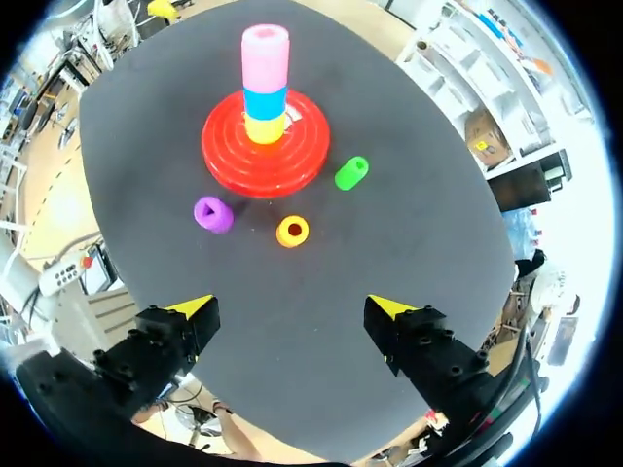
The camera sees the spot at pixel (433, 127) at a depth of 31 cm.
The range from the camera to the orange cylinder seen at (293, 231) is 21 cm.
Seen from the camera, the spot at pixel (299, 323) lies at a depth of 24 cm.
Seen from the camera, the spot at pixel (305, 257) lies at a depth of 25 cm.
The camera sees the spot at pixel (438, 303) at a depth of 27 cm.
